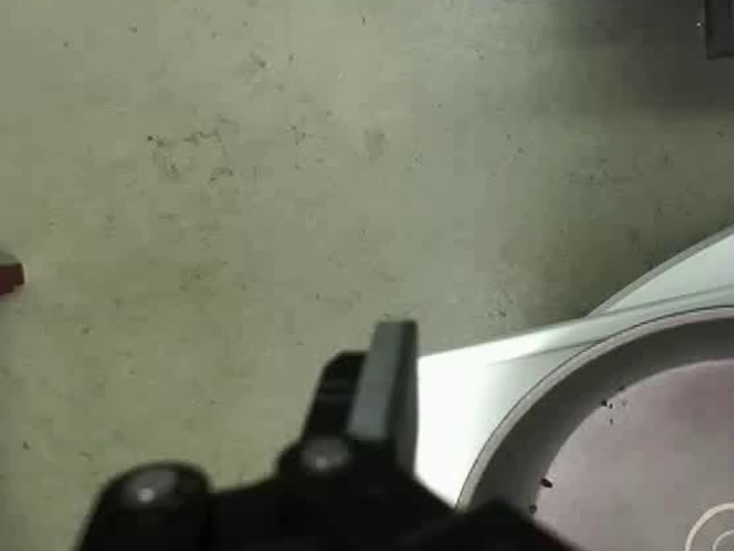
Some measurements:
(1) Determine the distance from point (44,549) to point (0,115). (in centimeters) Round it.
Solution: 73 centimeters.
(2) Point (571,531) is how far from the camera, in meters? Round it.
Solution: 0.54 meters.
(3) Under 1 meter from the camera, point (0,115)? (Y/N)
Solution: N.
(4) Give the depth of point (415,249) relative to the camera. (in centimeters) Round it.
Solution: 146 centimeters.
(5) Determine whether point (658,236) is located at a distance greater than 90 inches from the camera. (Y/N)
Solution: N.
